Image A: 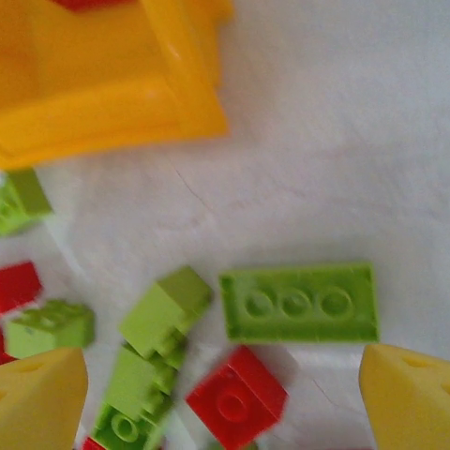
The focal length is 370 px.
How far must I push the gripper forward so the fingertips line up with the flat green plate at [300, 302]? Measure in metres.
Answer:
About 0.057 metres.
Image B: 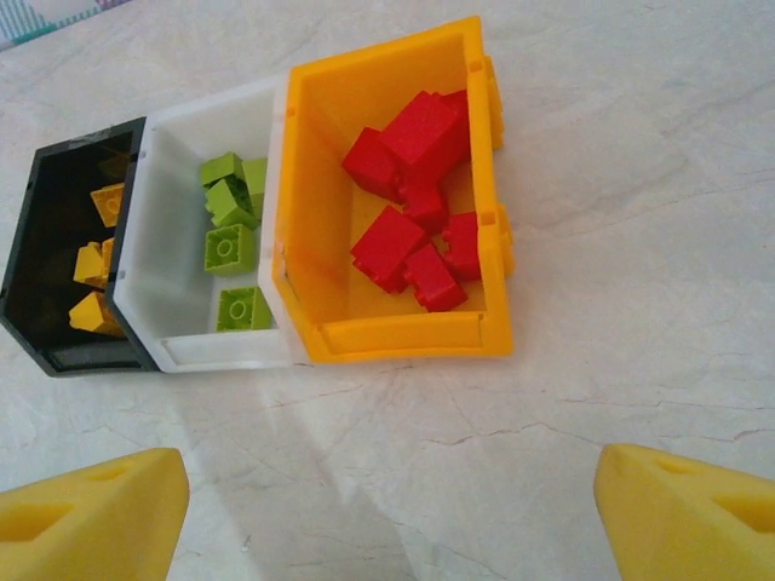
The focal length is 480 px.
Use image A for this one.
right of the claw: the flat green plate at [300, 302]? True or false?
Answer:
True.
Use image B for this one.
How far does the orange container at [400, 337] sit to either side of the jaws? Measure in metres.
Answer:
Right 0.008 metres.
